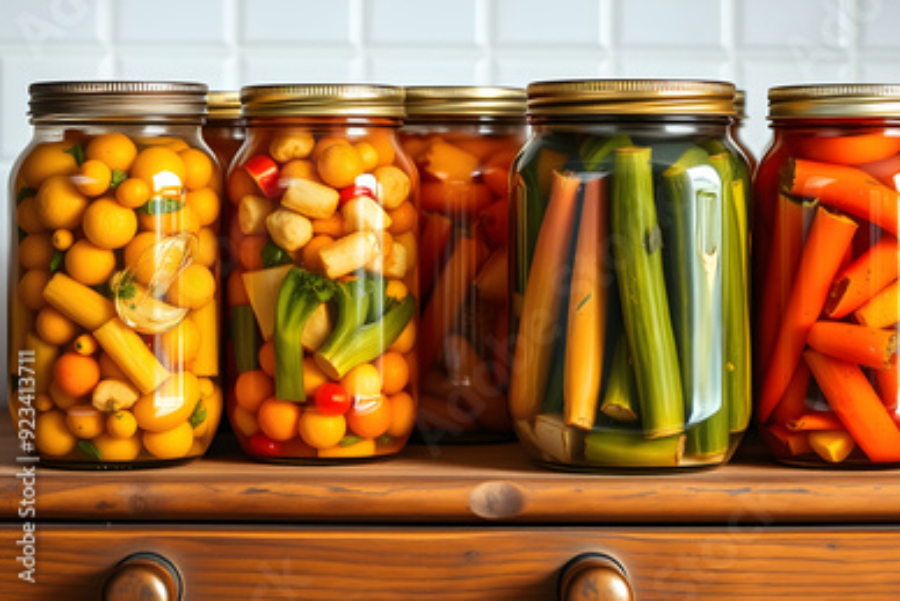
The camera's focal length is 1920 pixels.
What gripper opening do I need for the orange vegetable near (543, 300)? 1.7 cm.
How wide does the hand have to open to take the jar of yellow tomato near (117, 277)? 9.1 cm.
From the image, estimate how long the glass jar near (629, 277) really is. 17.0 cm.
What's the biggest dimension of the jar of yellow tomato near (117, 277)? 17.2 cm.
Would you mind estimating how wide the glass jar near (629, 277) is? 10.3 cm.
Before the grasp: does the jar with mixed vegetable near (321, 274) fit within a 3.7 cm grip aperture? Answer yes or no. No.
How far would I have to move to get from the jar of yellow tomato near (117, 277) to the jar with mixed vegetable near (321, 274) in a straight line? 9.0 cm.
